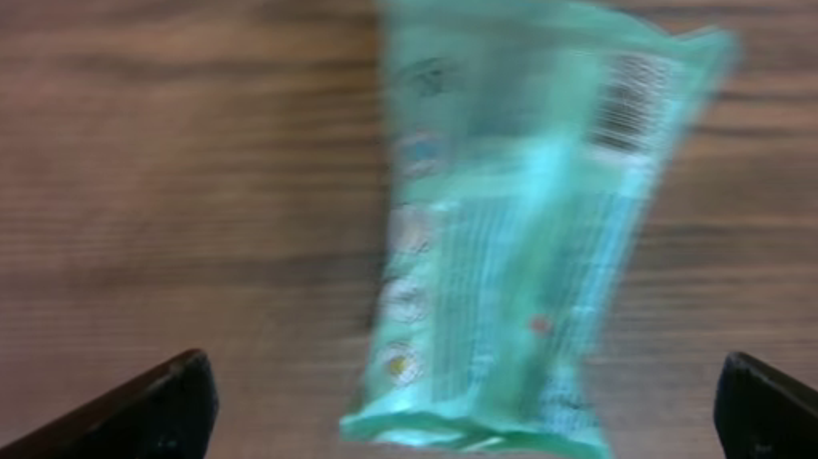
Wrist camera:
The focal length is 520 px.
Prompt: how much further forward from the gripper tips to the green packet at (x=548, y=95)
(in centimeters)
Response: 4.9 centimeters

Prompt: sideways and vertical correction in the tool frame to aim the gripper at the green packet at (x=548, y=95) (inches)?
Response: Right by 0.8 inches, up by 1.6 inches

